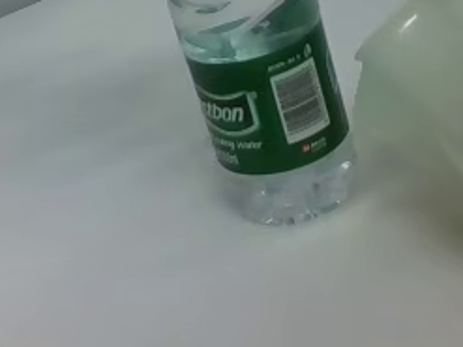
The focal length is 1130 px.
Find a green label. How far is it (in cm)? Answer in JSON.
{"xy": [276, 113], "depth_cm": 45.5}
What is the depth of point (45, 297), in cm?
48.2
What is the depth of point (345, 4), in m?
0.684
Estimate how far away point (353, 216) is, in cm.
47.4
